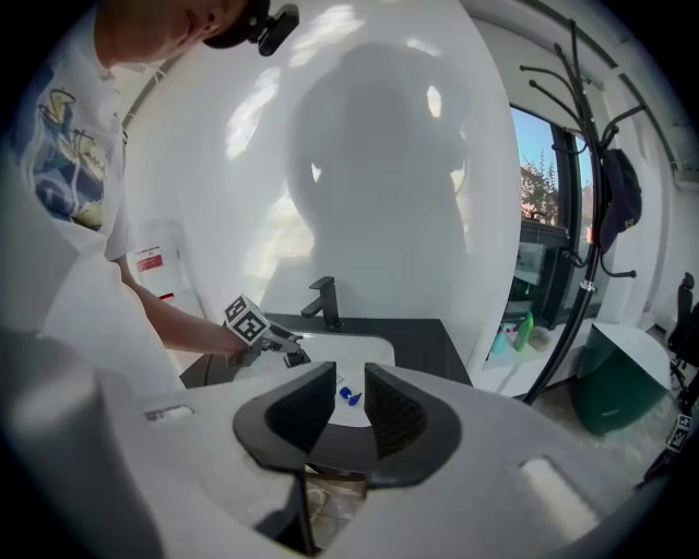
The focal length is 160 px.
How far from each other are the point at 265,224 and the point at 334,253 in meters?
0.289

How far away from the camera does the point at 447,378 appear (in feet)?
1.087

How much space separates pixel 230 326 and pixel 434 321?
0.611 m

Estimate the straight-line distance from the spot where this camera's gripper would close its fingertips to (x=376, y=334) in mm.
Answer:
448

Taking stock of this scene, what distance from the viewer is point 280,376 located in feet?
0.259

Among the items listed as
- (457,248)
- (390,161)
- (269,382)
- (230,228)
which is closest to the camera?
(269,382)

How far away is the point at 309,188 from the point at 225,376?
0.630 m

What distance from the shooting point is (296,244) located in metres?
0.568

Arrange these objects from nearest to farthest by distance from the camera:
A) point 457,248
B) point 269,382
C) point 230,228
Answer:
1. point 269,382
2. point 457,248
3. point 230,228

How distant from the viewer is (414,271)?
1.745 feet

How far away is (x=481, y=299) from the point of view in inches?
20.46

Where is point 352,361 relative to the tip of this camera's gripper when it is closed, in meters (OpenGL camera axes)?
(0.010, -0.216, -0.407)

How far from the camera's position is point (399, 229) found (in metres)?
0.498

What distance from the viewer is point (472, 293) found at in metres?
0.519

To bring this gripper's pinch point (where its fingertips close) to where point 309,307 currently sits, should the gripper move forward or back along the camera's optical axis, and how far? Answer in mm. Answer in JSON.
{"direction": "forward", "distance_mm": 384}

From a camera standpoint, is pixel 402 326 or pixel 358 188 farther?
pixel 402 326

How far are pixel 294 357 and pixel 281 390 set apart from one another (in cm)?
39.1

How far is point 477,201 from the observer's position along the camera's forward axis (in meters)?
0.422

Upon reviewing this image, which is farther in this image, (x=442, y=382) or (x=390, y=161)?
(x=390, y=161)

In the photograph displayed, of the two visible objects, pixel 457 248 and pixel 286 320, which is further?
pixel 286 320

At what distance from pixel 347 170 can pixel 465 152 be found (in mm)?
384

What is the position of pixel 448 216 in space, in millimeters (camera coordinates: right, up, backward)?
(306, 202, -458)

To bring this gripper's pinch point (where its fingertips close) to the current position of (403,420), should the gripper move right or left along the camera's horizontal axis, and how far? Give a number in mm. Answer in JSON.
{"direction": "right", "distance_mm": 32}

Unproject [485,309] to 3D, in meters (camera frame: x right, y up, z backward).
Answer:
(0.516, -0.111, -0.528)

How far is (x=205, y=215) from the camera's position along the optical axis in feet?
1.925

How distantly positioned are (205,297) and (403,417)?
107.8 cm

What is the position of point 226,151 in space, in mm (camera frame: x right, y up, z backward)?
(-515, 536, -478)
